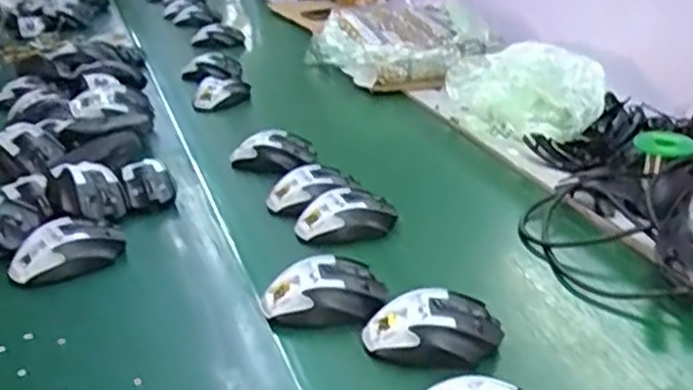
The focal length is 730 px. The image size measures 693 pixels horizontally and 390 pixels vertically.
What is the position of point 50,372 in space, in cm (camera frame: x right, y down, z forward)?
(-24.6, 14.7, 60.8)

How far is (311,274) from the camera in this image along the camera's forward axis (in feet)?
2.25

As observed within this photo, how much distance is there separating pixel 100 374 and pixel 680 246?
0.55 m

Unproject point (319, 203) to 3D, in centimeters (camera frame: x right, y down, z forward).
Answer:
(-3.1, 1.0, 82.8)

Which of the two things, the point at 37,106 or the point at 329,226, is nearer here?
the point at 329,226

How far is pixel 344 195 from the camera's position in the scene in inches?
33.14

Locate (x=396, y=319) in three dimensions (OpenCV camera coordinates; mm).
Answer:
(44, 107, 634)

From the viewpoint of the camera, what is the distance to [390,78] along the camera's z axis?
1.28 m

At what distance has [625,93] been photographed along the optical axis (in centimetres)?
110.1

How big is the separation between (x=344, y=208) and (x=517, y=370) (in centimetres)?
27.4

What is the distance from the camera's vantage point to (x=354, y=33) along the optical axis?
4.442 feet

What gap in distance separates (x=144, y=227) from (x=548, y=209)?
46.6cm

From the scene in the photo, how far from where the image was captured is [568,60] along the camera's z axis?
109.8 centimetres

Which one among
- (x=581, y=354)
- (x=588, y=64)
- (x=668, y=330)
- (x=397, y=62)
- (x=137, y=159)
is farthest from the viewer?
(x=397, y=62)

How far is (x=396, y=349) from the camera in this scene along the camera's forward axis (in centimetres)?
61.6

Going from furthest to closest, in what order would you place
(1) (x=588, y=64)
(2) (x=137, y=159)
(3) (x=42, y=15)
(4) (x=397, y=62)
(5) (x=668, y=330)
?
1. (3) (x=42, y=15)
2. (4) (x=397, y=62)
3. (1) (x=588, y=64)
4. (2) (x=137, y=159)
5. (5) (x=668, y=330)

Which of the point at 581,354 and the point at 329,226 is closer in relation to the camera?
the point at 581,354

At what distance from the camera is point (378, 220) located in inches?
32.20

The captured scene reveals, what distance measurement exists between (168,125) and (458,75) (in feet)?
1.48

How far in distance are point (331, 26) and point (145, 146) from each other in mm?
567

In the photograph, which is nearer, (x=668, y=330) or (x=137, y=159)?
(x=668, y=330)

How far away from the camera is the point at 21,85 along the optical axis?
1.21 m

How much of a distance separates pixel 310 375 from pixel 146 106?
0.62 metres
